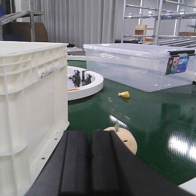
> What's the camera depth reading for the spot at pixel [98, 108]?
692 millimetres
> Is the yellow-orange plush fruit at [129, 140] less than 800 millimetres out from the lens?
yep
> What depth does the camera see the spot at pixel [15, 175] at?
293 millimetres
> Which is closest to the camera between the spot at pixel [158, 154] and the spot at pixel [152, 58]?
the spot at pixel [158, 154]
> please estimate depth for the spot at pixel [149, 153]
452 millimetres
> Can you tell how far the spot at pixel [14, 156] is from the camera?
286 millimetres
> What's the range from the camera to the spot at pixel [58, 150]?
96 millimetres
